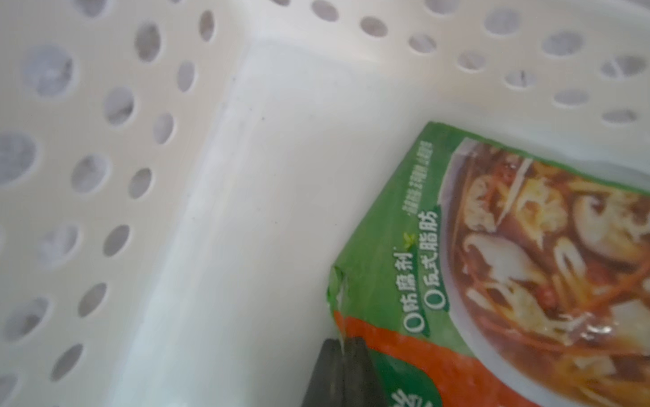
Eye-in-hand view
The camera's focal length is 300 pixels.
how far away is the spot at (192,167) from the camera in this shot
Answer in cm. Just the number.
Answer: 10.1
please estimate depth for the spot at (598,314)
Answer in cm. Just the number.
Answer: 8.8
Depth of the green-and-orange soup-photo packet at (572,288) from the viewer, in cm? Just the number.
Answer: 8.9
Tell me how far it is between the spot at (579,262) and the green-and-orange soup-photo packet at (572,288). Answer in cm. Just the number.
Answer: 0.8
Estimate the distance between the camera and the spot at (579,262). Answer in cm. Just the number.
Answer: 8.9
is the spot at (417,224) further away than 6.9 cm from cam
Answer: Yep
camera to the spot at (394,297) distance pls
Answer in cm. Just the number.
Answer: 9.3
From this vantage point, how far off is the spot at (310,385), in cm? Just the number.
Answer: 7.7
